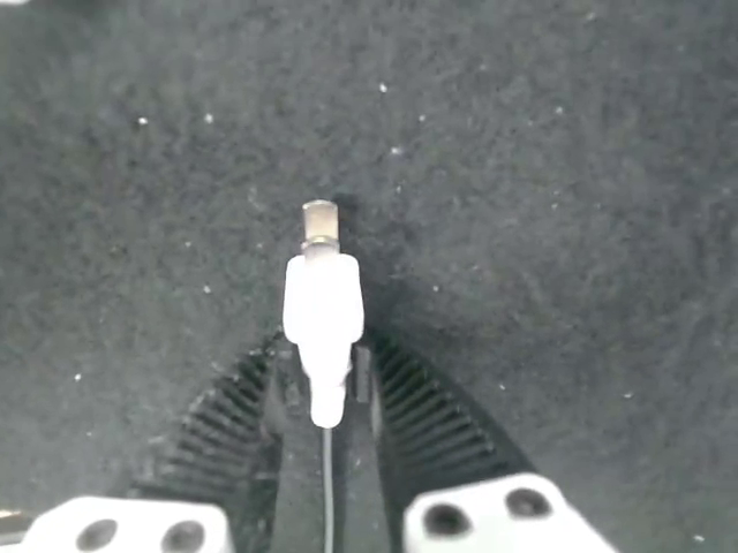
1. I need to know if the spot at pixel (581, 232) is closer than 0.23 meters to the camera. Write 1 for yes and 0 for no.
1
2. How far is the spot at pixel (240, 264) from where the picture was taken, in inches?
Estimated at 4.4 inches.
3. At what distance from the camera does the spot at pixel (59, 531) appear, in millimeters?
Roughly 71 millimeters.
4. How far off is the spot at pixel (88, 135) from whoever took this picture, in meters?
The camera is 0.100 meters from the spot at pixel (88, 135).
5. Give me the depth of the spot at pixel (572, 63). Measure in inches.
Around 3.7 inches.
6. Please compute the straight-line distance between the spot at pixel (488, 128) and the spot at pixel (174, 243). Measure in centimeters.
Around 6.7 centimeters, point to point.
